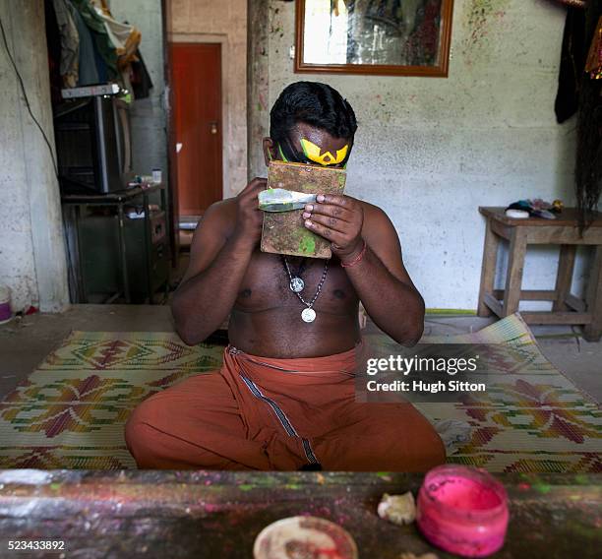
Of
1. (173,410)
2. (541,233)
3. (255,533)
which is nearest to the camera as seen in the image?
(255,533)

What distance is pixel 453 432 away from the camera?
7.55 feet

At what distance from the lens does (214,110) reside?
7949mm

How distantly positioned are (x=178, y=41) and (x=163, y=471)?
24.7 feet

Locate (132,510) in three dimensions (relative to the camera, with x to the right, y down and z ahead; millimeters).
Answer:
(-296, 404, 1027)

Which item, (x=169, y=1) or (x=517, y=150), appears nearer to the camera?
(x=517, y=150)

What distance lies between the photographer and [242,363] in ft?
6.18

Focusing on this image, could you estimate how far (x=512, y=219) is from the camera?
3451mm

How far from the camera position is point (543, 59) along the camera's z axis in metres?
3.77

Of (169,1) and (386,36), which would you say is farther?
(169,1)

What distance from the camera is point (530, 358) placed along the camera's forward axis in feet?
10.1

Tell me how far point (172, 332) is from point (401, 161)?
185 cm

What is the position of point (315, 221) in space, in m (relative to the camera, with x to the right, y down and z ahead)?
(0.04, -0.14, 1.46)

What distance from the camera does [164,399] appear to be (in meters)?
1.68

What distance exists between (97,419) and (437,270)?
8.39ft

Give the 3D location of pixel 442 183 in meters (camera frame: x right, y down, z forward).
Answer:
(0.95, -0.65, 3.95)

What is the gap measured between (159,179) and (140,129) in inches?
43.8

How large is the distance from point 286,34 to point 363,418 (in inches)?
109

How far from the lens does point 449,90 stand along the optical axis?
379cm

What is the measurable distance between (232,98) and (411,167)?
4448 millimetres

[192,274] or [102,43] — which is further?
[102,43]

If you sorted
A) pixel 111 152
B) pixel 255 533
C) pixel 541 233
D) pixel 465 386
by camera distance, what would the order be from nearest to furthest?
pixel 255 533
pixel 465 386
pixel 541 233
pixel 111 152

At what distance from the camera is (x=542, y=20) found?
371cm
